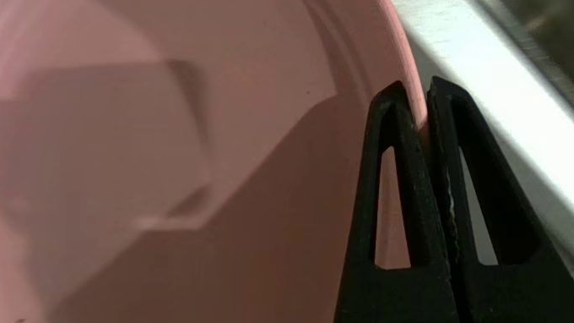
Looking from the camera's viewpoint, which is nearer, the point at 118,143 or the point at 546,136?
the point at 118,143

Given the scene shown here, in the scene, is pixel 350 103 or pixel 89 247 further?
pixel 89 247

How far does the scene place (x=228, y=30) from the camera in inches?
7.27

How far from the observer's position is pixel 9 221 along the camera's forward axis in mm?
220

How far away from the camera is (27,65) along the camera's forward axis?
220 millimetres

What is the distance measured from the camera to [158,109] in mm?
204

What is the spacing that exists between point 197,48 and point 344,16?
0.07 meters

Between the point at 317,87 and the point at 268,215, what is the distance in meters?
0.04

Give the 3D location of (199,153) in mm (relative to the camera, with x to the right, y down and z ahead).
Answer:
(-28, -3, 194)

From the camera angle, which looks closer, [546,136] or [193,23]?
[193,23]

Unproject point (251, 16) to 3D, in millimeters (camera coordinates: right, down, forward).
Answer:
(-11, -46, 177)

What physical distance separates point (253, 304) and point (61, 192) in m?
0.09

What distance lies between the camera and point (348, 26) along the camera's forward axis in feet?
0.48

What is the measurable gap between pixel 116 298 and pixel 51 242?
0.03 metres

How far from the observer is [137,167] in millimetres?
206

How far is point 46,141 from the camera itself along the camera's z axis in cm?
22.0

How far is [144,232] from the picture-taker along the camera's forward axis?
0.20 metres

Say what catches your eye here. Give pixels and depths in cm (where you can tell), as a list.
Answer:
- counter [519,97]
- plate [97,114]: 21.3 cm
